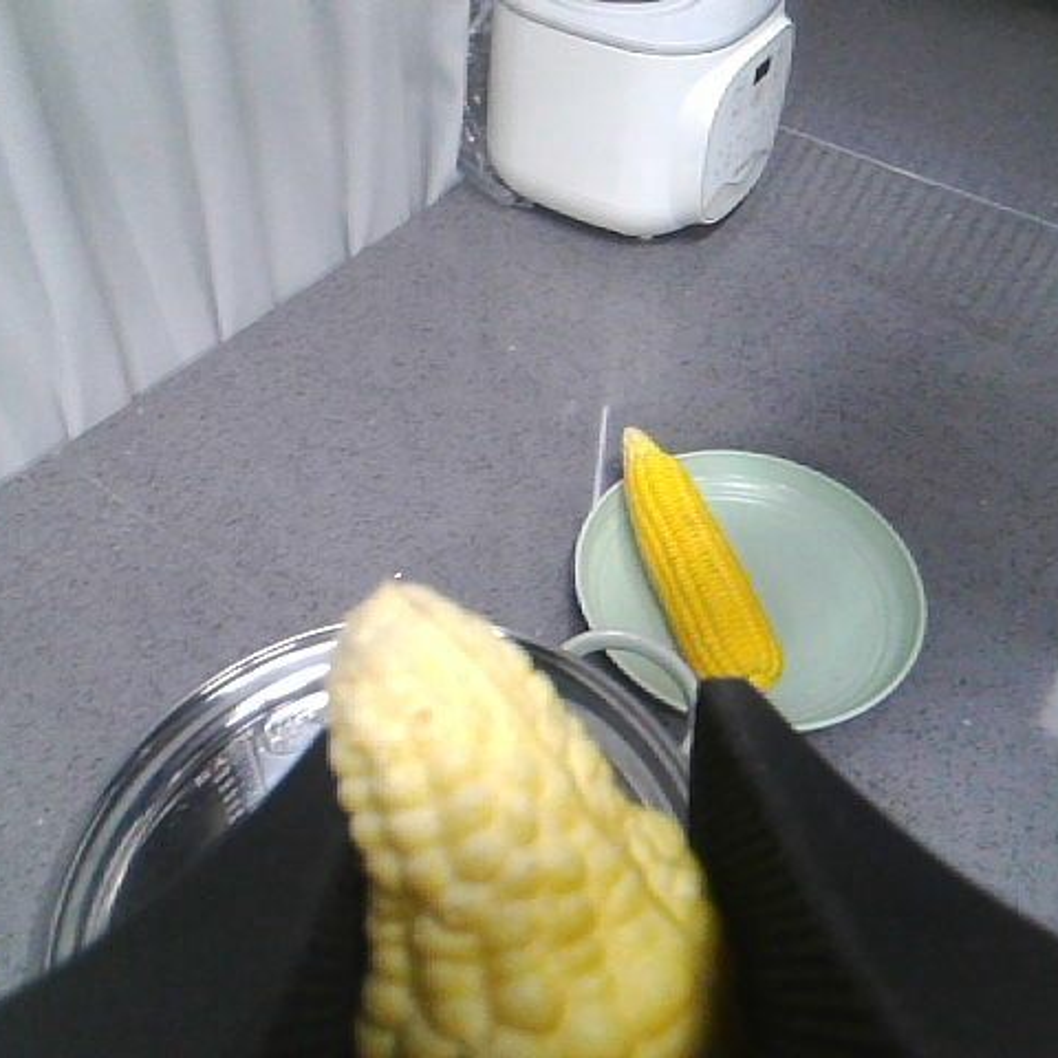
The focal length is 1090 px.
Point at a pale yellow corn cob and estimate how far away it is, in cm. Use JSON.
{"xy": [710, 605], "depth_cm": 57.7}
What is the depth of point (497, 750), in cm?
9.0
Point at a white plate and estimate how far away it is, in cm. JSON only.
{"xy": [832, 571], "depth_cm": 64.8}
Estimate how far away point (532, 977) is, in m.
0.09
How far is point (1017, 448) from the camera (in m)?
0.74
